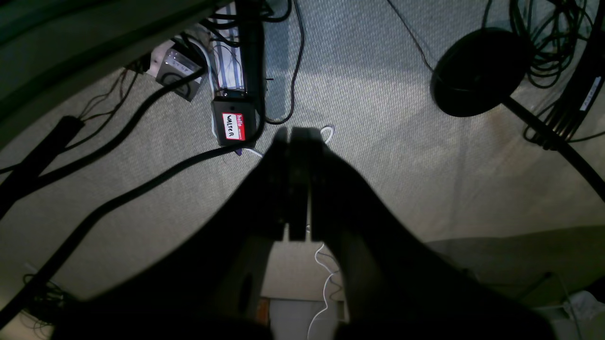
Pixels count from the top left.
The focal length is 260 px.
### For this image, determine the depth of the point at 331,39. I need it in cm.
58.4 centimeters

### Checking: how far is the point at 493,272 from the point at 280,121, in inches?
48.3 inches

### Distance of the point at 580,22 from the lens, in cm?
56.8 centimeters

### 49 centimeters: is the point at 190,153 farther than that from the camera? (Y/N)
Y

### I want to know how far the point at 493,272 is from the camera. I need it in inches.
47.1 inches

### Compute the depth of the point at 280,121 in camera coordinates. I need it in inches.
27.8 inches

